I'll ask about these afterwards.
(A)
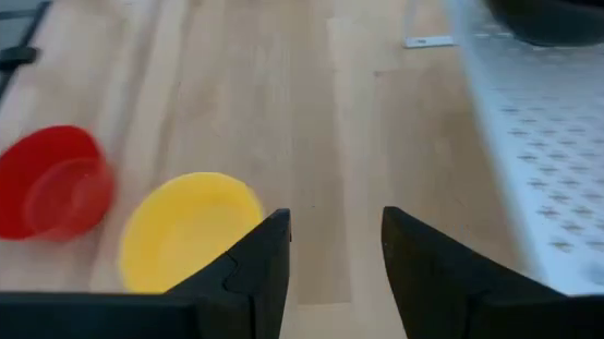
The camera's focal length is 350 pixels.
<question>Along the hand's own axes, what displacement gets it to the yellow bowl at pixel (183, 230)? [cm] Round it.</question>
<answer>left: 12, then down: 12, then forward: 19</answer>
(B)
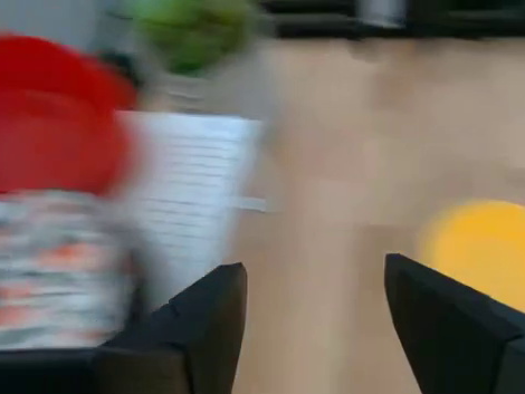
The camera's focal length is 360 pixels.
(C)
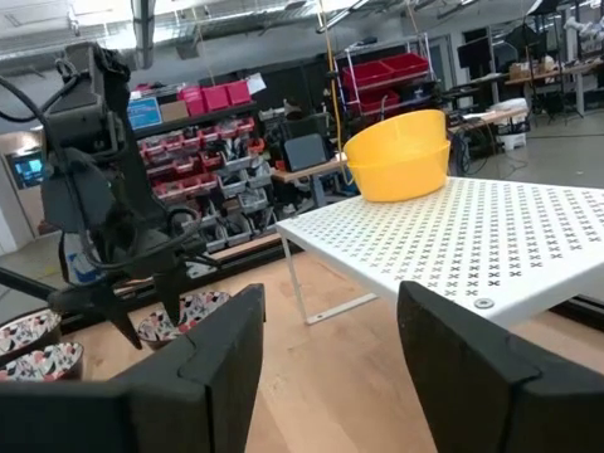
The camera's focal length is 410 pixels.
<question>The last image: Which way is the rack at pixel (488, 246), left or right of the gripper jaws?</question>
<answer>right</answer>
